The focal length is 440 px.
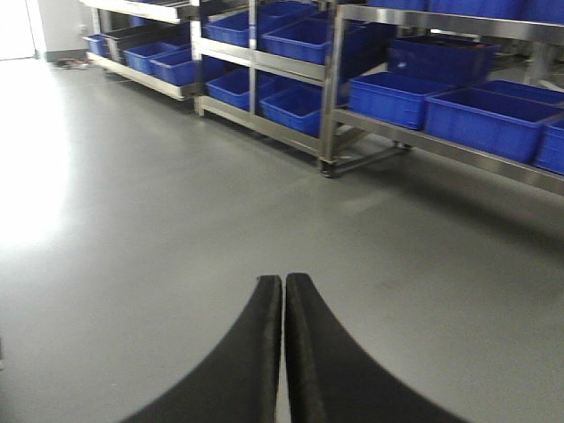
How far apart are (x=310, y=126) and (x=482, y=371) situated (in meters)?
1.577

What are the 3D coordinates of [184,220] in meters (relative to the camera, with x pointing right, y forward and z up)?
(-0.436, 1.988, -0.040)

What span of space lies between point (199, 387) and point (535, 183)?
1817 millimetres

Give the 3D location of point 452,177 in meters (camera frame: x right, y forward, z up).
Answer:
(0.957, 2.490, 0.191)

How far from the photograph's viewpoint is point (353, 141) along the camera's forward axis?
2.550m

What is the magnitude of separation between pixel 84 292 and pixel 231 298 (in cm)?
51.1

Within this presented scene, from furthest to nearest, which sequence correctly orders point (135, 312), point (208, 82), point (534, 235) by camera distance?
1. point (208, 82)
2. point (534, 235)
3. point (135, 312)

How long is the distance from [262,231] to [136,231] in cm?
53.8

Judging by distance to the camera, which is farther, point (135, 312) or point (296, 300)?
point (135, 312)

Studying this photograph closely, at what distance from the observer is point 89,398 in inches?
46.31

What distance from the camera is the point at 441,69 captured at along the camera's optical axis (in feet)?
7.294

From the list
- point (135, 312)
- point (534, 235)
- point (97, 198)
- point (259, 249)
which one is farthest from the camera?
point (97, 198)

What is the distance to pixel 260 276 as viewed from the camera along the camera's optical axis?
164.8 cm

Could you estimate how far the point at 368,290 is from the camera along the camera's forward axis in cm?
159.9

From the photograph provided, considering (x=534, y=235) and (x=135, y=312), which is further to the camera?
(x=534, y=235)

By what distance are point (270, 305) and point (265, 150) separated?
2694 mm

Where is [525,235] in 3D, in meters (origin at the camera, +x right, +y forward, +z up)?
(1.073, 1.970, -0.105)

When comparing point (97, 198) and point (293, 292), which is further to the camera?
point (97, 198)

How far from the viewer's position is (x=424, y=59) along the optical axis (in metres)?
2.268

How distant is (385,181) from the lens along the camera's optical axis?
2.420 metres

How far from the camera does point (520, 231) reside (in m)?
1.992

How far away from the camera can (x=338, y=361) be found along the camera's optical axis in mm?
77

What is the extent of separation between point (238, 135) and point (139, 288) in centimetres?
161.2
